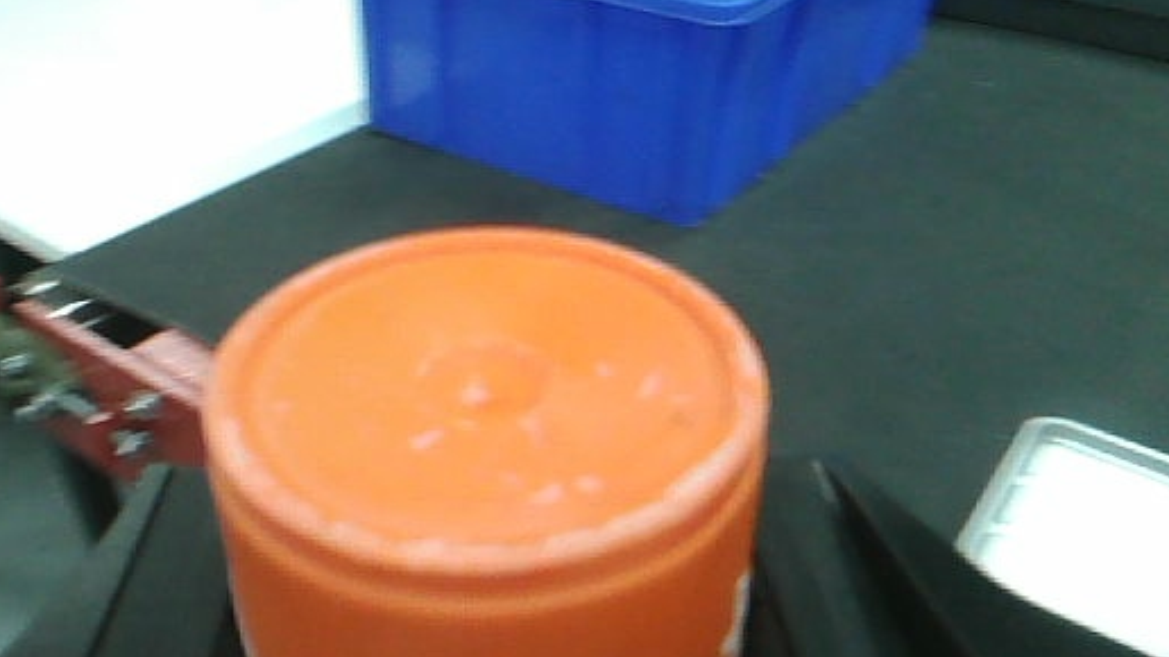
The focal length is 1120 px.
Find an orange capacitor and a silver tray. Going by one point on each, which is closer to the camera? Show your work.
Orange capacitor: at (485, 497), depth ~ 7.8 cm
Silver tray: at (1104, 526), depth ~ 54.3 cm
Depths: 7.8 < 54.3
Closer: orange capacitor
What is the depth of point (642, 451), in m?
0.082
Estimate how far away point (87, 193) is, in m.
0.902
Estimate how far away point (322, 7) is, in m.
1.319
